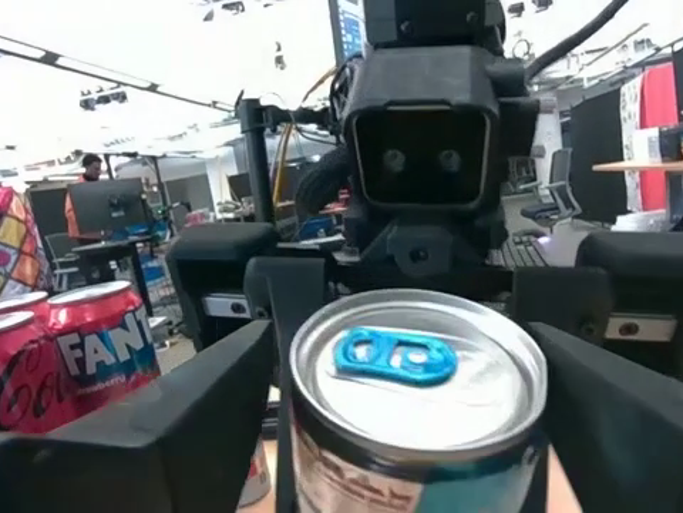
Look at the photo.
fingertip-to-silver-topped can at pixel (417, 368) lateral offset:
right 2 mm
